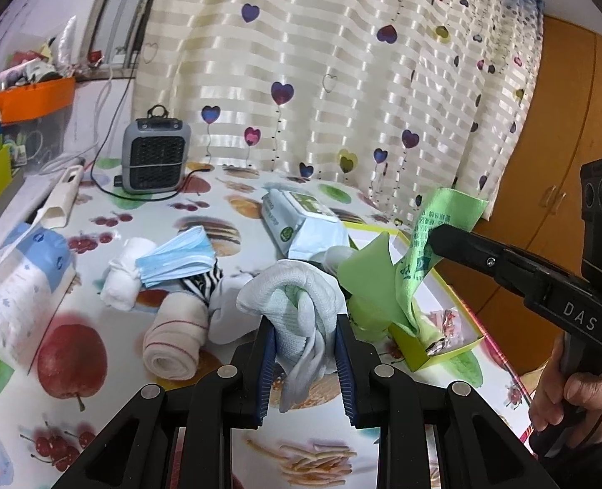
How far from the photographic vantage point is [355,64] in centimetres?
56.1

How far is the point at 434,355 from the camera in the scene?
9.92 inches

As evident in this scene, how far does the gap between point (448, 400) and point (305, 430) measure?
167 mm

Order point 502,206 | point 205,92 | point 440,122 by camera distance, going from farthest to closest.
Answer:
point 502,206 → point 440,122 → point 205,92

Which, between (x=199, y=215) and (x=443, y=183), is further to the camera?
(x=443, y=183)

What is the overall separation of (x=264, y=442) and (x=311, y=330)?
0.138m

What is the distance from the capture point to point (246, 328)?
0.679 ft

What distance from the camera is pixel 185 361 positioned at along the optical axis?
0.528 feet

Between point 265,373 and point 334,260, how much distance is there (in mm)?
223

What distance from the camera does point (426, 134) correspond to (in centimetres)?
75.9

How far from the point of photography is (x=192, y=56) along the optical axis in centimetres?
42.9

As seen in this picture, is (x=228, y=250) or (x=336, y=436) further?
(x=228, y=250)

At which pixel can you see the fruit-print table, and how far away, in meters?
[324, 465], 0.152 meters

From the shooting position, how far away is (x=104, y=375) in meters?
0.150

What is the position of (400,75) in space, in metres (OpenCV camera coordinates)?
(0.276, -0.477, 0.569)

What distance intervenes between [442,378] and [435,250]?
0.762ft

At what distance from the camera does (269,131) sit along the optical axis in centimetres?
64.0

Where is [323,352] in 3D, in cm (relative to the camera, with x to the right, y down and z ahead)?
(1.0, 4.7, 10.6)
